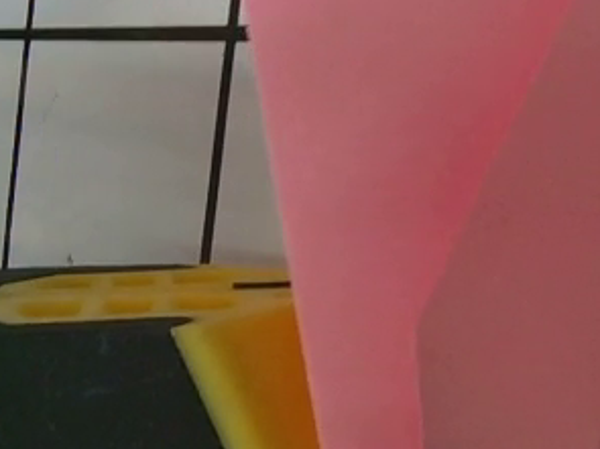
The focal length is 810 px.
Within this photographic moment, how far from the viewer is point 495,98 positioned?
121 mm

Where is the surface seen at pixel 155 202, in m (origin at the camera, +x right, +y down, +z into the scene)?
(-0.037, -0.006, 0.217)

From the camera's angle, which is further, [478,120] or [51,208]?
[51,208]

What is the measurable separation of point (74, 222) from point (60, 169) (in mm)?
18

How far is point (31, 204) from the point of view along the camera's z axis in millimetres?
262

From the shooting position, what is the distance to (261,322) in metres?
0.124

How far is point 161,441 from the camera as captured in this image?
0.117 m

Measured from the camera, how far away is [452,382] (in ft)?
0.402

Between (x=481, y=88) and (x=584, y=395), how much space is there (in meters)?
0.052

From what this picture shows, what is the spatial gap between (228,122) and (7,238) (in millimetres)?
113

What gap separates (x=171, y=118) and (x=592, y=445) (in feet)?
0.439

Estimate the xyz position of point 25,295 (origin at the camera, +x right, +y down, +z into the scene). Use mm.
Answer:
(-45, 12, 142)

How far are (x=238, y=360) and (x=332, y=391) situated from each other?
17mm

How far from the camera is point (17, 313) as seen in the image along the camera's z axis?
12.8 centimetres

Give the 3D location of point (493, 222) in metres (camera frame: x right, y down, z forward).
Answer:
(0.029, 0.000, 0.119)

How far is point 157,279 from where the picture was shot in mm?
154

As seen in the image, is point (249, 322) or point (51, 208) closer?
point (249, 322)

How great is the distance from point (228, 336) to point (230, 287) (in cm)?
2.7

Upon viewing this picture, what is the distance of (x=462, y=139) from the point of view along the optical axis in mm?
124

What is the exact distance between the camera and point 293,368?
12.7 centimetres

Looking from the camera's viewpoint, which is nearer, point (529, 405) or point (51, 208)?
point (529, 405)
